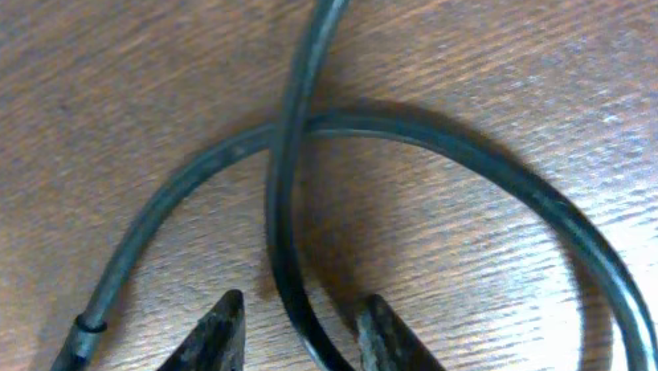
### What's the distance from my viewpoint to pixel (8, 28)? Tell me briefly.
Roughly 9.8 cm.

### How far is pixel (348, 188) from me, looking through this camera? Answer in a sentence.
That's 9.5 cm.

### Straight-line distance, pixel (8, 28) to pixel (551, 358)? Tell me briefly.
About 14.7 cm apart.

